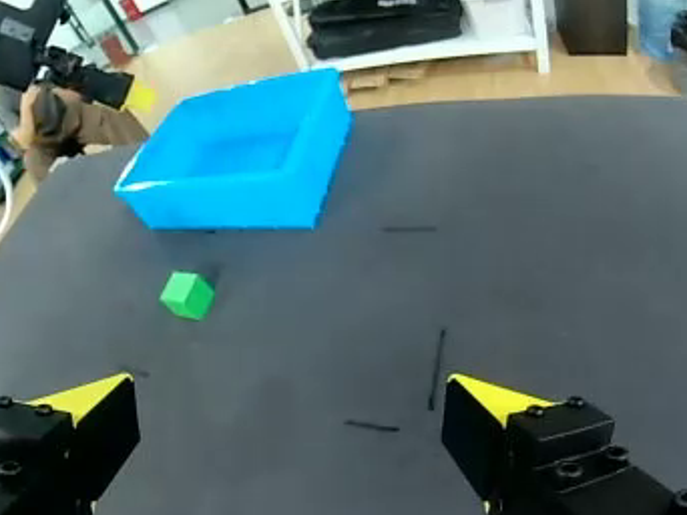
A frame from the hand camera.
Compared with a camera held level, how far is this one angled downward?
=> 49°
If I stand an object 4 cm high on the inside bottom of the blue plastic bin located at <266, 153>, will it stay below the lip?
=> yes
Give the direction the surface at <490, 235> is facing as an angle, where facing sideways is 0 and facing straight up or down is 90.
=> 90°
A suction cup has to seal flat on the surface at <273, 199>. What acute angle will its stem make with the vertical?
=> 87°
